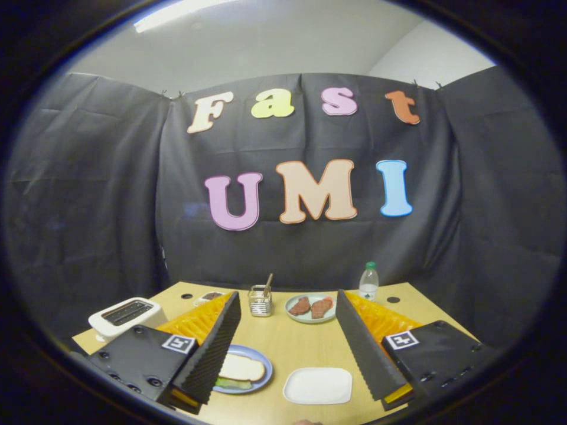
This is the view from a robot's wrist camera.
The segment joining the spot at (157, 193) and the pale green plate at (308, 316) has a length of 103.8 cm.
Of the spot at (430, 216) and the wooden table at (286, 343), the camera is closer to the wooden table at (286, 343).
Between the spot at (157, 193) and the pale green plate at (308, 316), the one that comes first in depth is the pale green plate at (308, 316).
